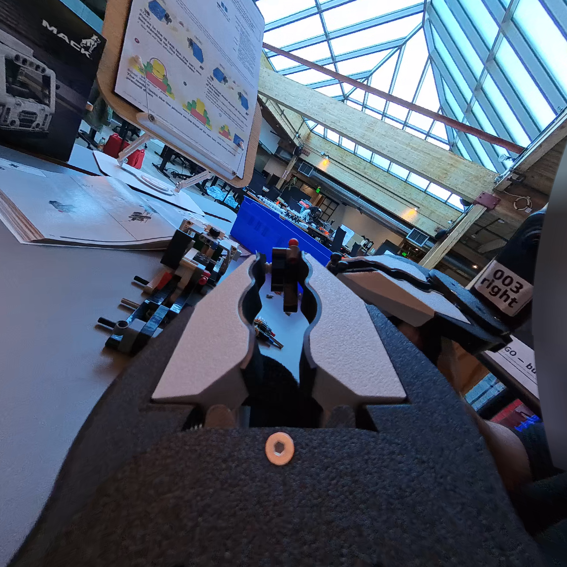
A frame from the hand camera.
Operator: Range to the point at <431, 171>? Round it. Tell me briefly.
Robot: That's 476cm.
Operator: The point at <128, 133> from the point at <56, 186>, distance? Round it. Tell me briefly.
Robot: Around 503cm, point to point.
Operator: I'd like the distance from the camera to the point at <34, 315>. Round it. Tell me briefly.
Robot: Maybe 16cm.
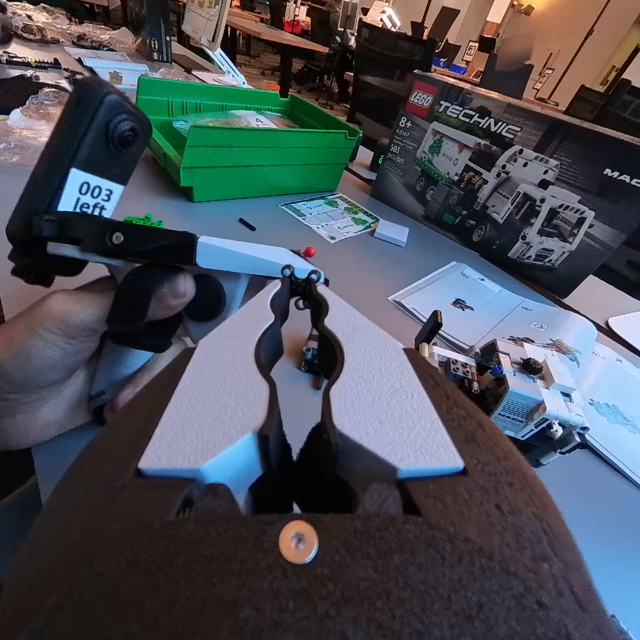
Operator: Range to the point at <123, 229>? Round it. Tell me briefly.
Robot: That's 15cm.
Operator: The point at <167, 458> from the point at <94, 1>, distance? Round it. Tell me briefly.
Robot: Around 289cm, point to point.
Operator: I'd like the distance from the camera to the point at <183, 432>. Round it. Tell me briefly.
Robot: Maybe 7cm.
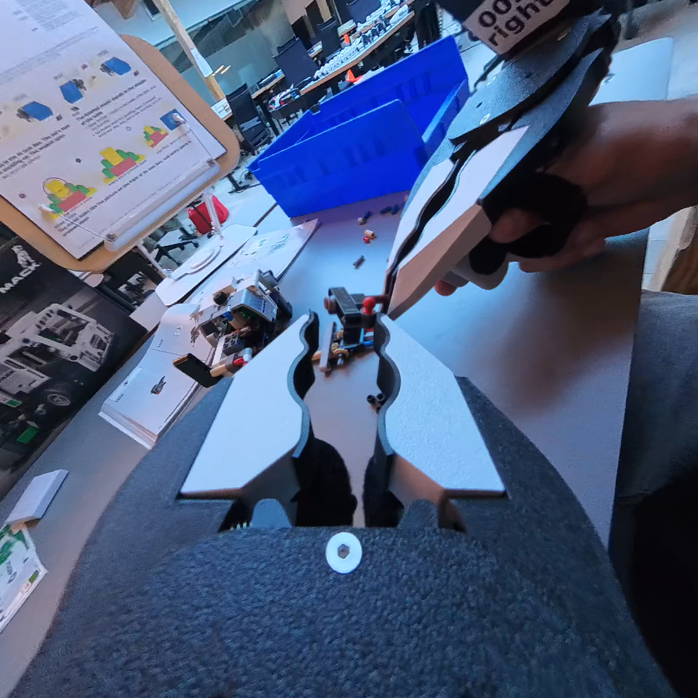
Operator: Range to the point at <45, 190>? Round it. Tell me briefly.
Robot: That's 41cm.
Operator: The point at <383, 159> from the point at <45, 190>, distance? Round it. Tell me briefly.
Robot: Around 47cm, point to point.
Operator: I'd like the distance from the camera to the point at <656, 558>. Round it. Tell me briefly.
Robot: Maybe 19cm.
